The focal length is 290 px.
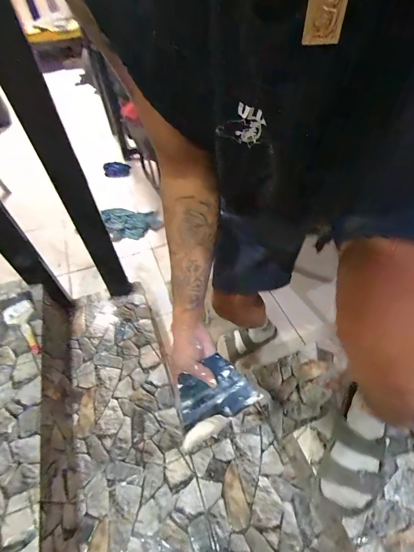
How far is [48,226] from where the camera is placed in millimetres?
1416

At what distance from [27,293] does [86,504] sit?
1.901ft

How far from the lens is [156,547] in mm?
592

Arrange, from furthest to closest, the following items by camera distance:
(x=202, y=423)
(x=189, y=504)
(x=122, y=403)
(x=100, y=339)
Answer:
(x=100, y=339) > (x=122, y=403) > (x=189, y=504) > (x=202, y=423)

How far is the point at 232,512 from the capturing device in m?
0.63

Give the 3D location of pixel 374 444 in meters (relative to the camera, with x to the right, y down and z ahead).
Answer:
(0.316, 0.319, 0.540)

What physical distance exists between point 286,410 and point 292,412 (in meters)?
0.02

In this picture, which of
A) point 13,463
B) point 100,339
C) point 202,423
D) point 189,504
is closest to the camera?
point 202,423

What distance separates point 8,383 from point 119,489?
361 mm

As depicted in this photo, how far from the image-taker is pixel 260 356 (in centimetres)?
104.3

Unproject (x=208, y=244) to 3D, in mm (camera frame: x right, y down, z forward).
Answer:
(2, -49, 437)

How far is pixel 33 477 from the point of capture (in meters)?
0.55

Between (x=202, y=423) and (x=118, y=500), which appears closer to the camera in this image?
(x=202, y=423)

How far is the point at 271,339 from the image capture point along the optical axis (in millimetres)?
1072

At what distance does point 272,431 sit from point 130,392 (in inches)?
15.57

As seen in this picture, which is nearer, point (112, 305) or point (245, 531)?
point (245, 531)

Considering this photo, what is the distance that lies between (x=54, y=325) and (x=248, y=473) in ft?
2.41

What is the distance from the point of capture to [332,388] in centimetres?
80.1

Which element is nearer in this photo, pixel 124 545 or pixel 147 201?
pixel 124 545

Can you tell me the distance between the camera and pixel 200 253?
438mm

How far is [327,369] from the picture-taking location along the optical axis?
84.2 cm

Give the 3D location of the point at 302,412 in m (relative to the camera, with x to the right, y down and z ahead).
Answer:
(0.252, 0.363, 0.760)

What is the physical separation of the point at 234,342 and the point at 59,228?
1072 mm
